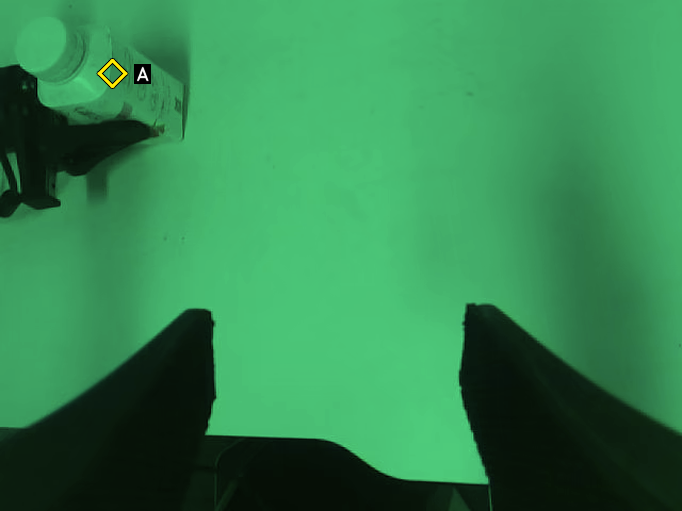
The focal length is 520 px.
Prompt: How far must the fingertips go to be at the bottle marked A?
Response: 11.8 inches

